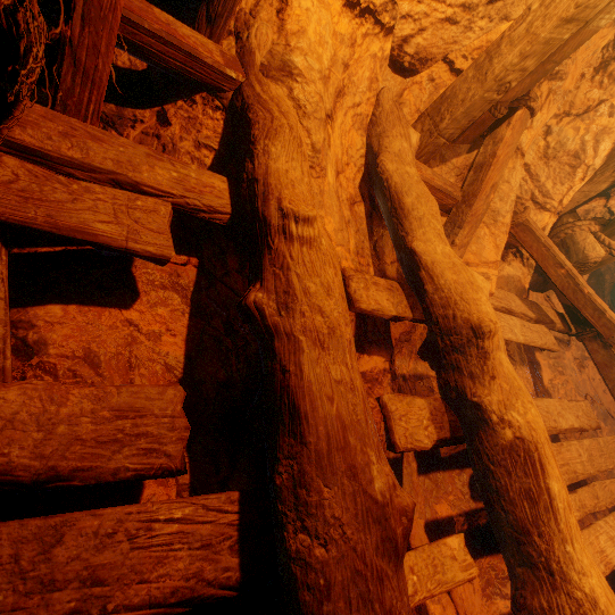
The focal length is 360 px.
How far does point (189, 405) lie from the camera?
1.34 meters

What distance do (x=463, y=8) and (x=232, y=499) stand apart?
10.0 ft

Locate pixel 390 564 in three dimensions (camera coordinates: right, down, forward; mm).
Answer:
(208, 655, 928)

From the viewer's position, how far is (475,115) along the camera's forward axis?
2.55 metres

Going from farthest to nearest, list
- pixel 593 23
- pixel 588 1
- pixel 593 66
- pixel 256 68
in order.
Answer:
1. pixel 593 66
2. pixel 593 23
3. pixel 588 1
4. pixel 256 68

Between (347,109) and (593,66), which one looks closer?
(347,109)

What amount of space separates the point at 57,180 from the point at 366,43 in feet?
6.79

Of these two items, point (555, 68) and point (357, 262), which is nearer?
point (357, 262)

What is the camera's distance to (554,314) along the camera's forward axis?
3916 mm

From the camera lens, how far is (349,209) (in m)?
2.50

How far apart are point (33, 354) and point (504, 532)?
193cm

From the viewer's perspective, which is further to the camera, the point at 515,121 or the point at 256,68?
the point at 515,121

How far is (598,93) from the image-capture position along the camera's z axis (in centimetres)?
311

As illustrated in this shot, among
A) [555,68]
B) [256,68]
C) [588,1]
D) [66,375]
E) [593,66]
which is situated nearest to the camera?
[66,375]

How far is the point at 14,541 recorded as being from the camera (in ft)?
2.33

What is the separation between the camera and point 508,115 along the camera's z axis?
9.04 ft

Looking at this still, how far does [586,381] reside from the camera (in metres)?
4.67

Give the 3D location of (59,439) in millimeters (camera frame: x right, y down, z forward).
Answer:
(-587, 312, 822)

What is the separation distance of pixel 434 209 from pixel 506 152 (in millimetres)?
1005

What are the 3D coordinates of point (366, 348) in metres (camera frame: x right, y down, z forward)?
(0.35, 0.25, 2.24)

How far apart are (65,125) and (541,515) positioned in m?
2.33

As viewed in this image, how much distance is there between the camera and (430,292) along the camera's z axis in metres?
2.06

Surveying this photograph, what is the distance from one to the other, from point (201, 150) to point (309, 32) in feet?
2.89
